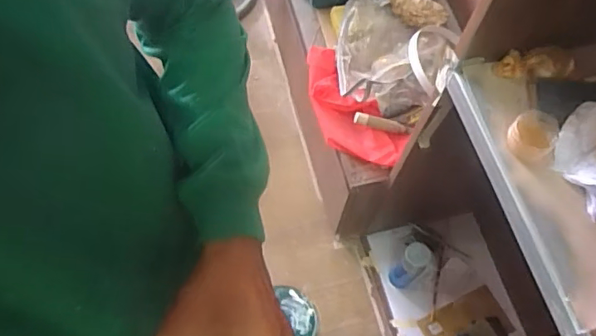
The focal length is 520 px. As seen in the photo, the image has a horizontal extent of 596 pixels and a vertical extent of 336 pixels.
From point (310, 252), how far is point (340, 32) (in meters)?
0.648

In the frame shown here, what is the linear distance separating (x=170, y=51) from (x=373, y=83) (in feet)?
2.833

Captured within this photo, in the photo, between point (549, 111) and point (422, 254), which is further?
point (422, 254)

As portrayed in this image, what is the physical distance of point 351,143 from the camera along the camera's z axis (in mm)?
1229

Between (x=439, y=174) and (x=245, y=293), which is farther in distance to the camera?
(x=439, y=174)

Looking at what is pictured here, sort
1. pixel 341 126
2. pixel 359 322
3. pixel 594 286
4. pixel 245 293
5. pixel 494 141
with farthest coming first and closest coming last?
1. pixel 359 322
2. pixel 341 126
3. pixel 494 141
4. pixel 594 286
5. pixel 245 293

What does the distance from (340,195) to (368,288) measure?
0.953 ft

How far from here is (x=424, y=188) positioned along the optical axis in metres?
1.498

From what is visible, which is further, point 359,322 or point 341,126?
point 359,322

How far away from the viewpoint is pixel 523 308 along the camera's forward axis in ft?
4.673

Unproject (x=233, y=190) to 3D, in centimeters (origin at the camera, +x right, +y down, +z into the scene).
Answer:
(-4.7, 1.6, 38.6)

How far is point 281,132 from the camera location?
171.9 centimetres

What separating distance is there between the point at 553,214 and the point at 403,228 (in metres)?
0.804

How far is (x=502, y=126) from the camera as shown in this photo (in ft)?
2.513

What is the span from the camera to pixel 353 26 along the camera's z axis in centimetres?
132.0

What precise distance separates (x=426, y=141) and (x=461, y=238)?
1.985 feet

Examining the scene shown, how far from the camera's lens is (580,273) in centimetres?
68.7

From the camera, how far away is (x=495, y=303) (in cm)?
145.7

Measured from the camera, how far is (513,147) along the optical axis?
2.416ft

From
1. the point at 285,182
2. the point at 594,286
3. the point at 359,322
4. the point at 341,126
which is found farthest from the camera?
the point at 285,182

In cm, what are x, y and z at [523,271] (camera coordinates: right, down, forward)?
(60.5, 27.7, 140.7)

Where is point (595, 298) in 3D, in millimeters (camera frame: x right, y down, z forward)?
(378, 166, 666)

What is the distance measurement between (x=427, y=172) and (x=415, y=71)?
359 millimetres
